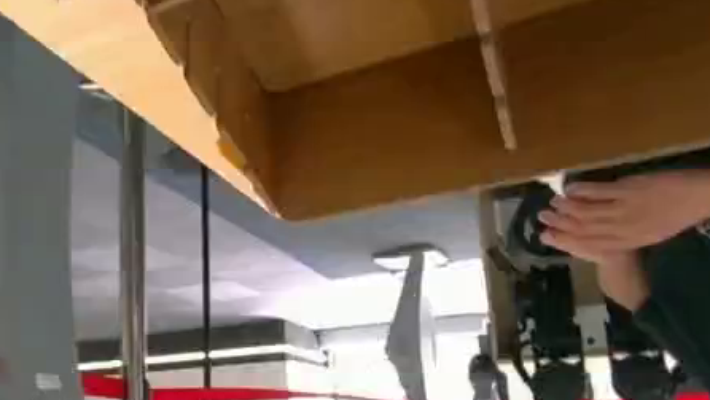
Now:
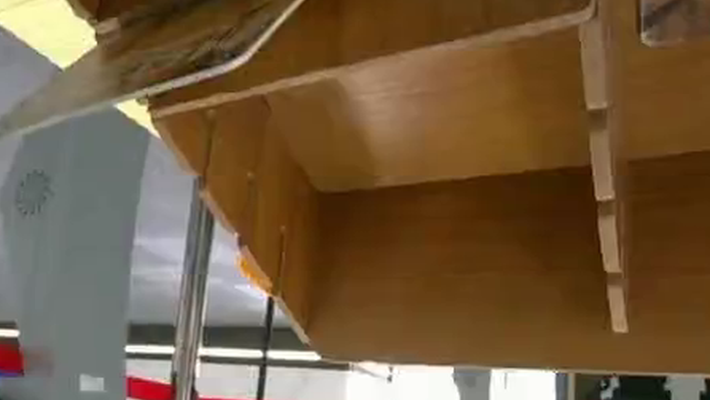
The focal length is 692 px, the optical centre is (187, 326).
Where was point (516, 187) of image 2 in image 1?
[422, 60]
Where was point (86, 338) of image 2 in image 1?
[37, 340]
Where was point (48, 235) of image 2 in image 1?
out of view
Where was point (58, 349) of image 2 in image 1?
[10, 355]
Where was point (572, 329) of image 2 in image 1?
[478, 155]
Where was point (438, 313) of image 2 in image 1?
[377, 165]
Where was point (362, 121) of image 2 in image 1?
[298, 19]
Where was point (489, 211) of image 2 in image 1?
[404, 81]
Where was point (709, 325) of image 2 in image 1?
[573, 132]
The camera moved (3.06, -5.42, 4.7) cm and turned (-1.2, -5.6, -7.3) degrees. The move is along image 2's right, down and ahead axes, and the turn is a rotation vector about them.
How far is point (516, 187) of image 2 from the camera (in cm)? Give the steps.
In image 1: (422, 60)
Lens distortion: small
Without the rotation = (422, 60) rotated by (1.2, 5.6, 7.3) degrees = (538, 70)
Disparity in y = 70 − 187 = -117 px
Pixels from centre = 70 − 326 = -256 px
Depth = (focal length × move down − pixels from centre × move ahead) ÷ disparity = (692 × (-5.42) − (-256) × 4.7) ÷ (-117) = (-3750.64 − (-1203.2)) ÷ (-117) = -2547.44 ÷ (-117) = 21.8 cm
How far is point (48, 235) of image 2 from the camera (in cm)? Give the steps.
In image 1: out of view, so can't triangulate
Depth by eye ≈ 125.9 cm
